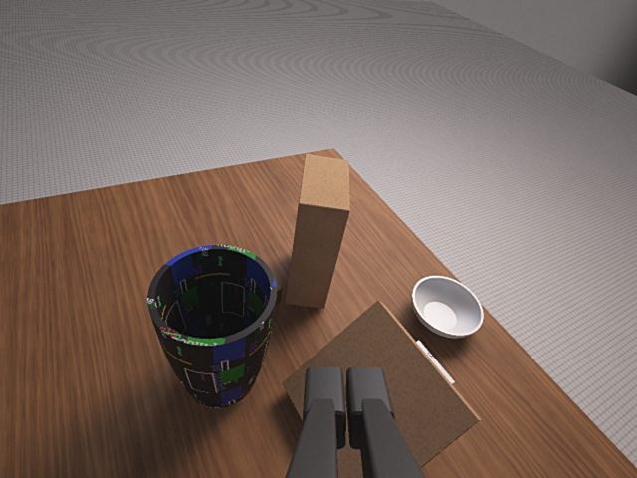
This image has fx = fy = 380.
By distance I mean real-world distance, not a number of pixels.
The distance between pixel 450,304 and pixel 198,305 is 306 mm.
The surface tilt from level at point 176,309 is 87 deg.
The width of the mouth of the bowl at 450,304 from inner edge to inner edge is 80 mm.
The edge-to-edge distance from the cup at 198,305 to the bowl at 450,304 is 182 mm.
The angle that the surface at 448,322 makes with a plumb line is 90 deg.
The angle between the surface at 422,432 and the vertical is 52 deg.
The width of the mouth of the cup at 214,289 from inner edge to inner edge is 83 mm.
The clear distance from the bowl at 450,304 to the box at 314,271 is 101 mm.
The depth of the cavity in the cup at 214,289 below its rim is 135 mm.
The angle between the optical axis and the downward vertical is 46 deg.
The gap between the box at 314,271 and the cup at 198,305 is 60 mm.
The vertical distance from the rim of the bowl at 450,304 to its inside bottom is 25 mm.
